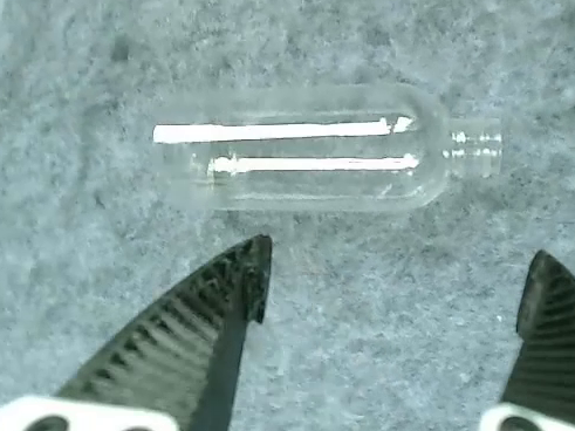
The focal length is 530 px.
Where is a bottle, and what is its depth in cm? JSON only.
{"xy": [347, 148], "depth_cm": 19.6}
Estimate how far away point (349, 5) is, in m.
0.192
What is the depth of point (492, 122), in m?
0.181
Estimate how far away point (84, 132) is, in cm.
22.8
